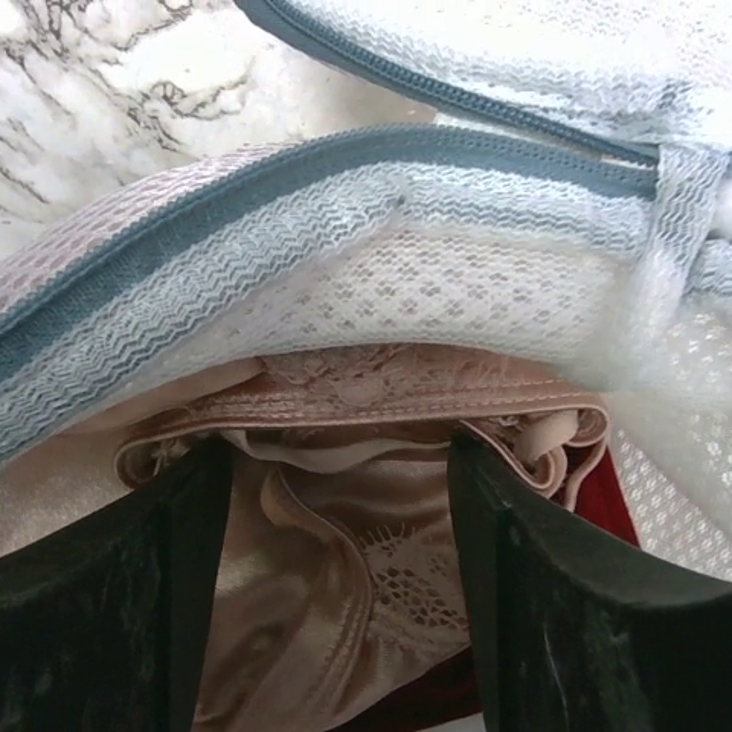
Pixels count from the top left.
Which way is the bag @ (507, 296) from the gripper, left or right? Right
